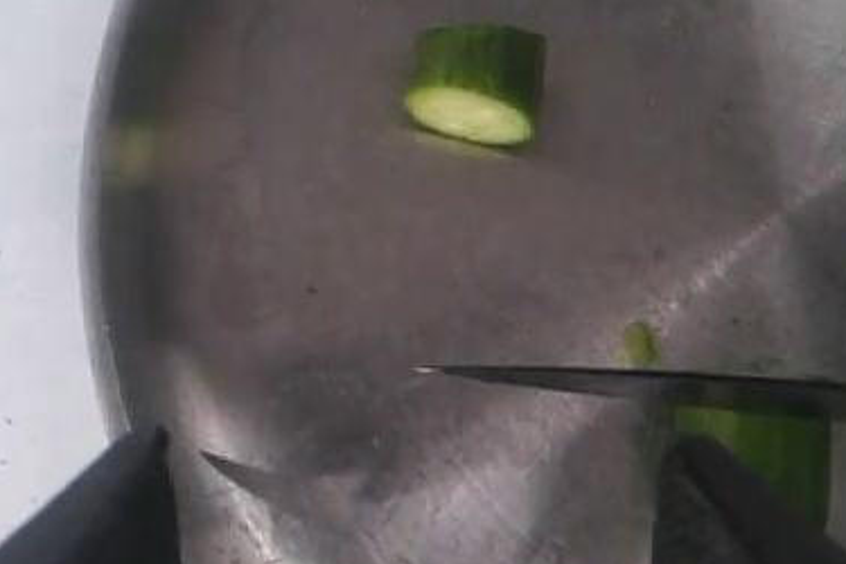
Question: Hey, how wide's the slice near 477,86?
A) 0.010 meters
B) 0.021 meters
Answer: B) 0.021 meters

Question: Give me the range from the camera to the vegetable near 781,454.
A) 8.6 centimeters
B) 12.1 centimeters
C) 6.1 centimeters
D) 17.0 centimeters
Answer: D) 17.0 centimeters

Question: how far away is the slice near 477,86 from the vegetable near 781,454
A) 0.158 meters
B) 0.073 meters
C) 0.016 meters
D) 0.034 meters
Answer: B) 0.073 meters

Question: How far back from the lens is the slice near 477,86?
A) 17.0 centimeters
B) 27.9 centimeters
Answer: A) 17.0 centimeters

